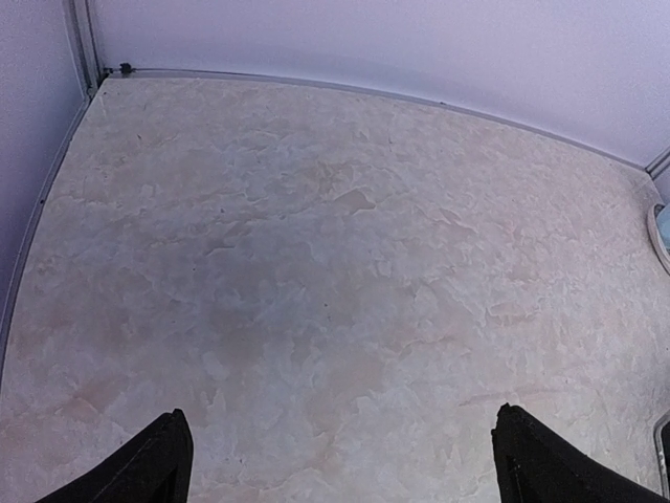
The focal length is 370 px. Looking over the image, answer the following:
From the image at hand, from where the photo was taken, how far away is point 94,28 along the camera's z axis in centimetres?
35.6

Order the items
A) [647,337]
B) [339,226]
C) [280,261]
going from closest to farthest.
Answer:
1. [280,261]
2. [339,226]
3. [647,337]

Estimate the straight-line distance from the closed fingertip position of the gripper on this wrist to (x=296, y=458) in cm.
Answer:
19.2

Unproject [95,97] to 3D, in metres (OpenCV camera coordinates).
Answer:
(-0.307, -0.197, 0.375)

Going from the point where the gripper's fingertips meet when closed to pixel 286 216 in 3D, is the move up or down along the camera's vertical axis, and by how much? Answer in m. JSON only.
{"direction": "up", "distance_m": 0.085}

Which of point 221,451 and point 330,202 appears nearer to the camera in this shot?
point 221,451

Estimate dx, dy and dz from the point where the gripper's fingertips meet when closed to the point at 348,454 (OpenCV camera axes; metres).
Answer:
(0.008, 0.108, 0.167)

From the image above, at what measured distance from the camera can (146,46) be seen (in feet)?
1.336

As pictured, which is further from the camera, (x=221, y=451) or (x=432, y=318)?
(x=432, y=318)

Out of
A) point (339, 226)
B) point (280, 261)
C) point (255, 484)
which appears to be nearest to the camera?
point (255, 484)

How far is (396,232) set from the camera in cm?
37.5

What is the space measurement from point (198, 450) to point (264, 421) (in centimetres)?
5.6

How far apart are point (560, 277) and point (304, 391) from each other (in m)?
0.340

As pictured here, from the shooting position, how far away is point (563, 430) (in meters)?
0.306

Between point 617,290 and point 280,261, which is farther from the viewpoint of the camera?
point 617,290

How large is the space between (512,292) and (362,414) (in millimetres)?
215

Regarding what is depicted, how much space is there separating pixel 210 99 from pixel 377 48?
233 mm

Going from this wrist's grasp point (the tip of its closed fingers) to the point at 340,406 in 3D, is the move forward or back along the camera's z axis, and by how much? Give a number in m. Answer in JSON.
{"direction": "forward", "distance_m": 0.185}

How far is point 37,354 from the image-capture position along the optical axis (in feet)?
0.762

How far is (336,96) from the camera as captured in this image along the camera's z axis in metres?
0.462

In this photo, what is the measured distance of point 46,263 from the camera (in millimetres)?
270

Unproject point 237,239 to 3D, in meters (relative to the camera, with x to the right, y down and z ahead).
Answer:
(-0.091, -0.012, 0.330)

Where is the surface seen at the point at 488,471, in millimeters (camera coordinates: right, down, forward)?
(137, 197, 274)

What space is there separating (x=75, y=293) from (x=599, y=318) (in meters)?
0.583

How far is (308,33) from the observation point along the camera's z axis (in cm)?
42.6

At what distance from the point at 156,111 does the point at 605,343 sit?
624 mm

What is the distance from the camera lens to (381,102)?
0.478m
